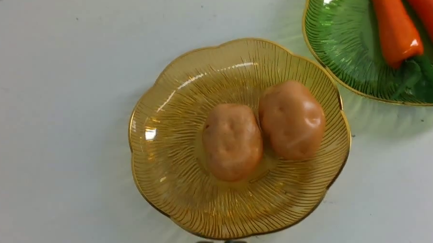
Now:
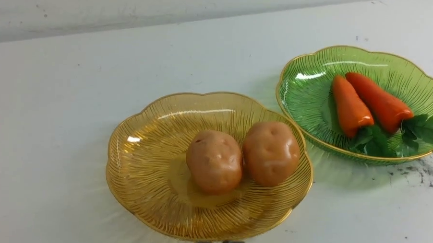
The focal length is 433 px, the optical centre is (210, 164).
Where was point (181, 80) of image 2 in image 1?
[193, 18]
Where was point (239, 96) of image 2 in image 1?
[260, 41]
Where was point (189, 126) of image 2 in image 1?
[211, 87]
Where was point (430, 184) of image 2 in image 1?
out of view
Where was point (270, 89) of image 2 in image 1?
[297, 10]
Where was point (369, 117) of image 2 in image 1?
[417, 42]
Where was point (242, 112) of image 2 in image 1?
[265, 62]
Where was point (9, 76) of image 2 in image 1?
[11, 49]
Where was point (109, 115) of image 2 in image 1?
[123, 82]
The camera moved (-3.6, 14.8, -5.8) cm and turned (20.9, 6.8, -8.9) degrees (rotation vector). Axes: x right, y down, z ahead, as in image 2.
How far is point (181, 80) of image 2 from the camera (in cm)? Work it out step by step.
Same point in image 1: (193, 18)
Lens distortion: small
With the camera's turn undone = (193, 18) rotated by (-20.9, -6.8, 8.9) degrees = (153, 175)
Parallax in y = 175 - 80 = 95 px
Pixels from centre = 175 - 164 = 11 px
Depth = (focal length * move down - pixels from centre * move ahead) / parallax = (433 * 14.8 - 11 * (-5.8)) / 95 = (6408.4 - (-63.8)) / 95 = 6472.2 / 95 = 68.1 cm
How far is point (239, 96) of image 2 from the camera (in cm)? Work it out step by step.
Same point in image 1: (260, 41)
Lens distortion: small
With the camera's turn undone = (260, 41) rotated by (-20.9, -6.8, 8.9) degrees = (213, 207)
Parallax in y = 207 - 96 = 111 px
Pixels from centre = 207 - 164 = 43 px
Depth = (focal length * move down - pixels from centre * move ahead) / parallax = (433 * 14.8 - 43 * (-5.8)) / 111 = (6408.4 - (-249.4)) / 111 = 6657.8 / 111 = 60.0 cm
